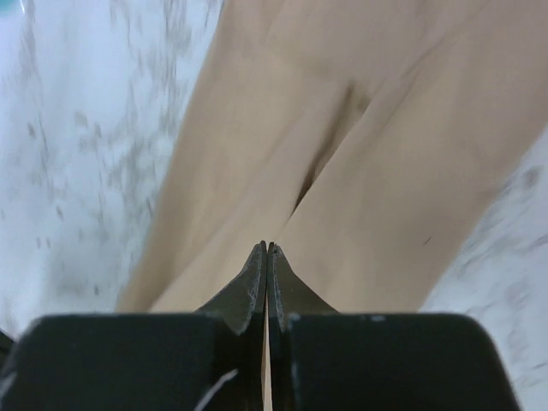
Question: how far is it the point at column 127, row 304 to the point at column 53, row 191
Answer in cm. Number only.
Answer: 13.6

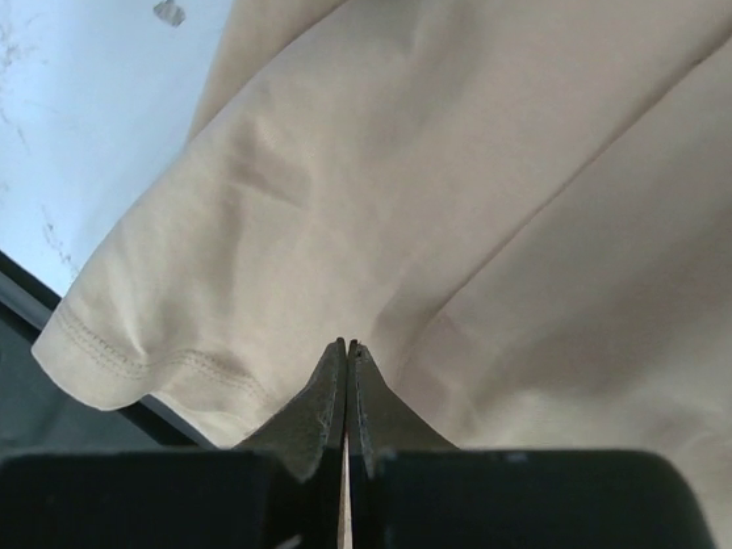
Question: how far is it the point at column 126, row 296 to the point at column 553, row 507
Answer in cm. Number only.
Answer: 16.8

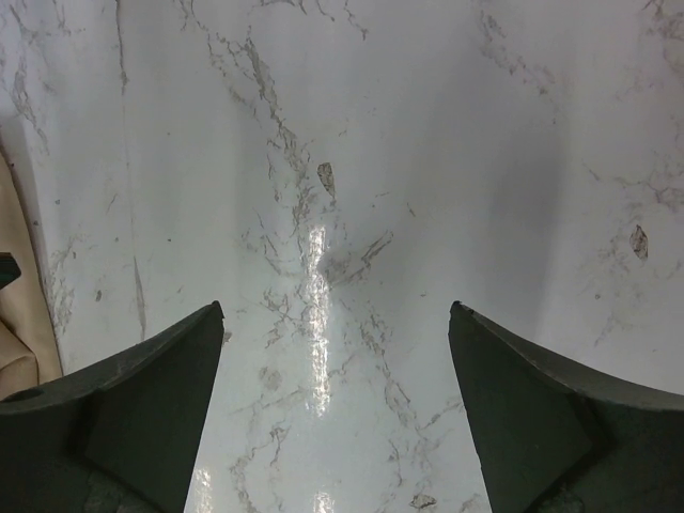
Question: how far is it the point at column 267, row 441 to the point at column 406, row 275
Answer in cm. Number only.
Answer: 11.9

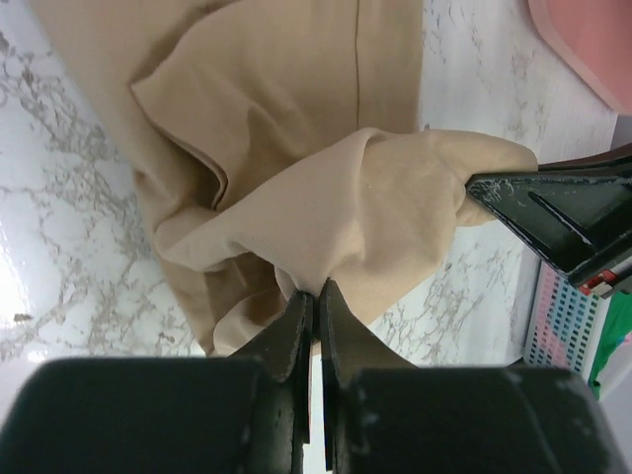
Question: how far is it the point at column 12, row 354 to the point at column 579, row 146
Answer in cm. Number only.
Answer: 64.5

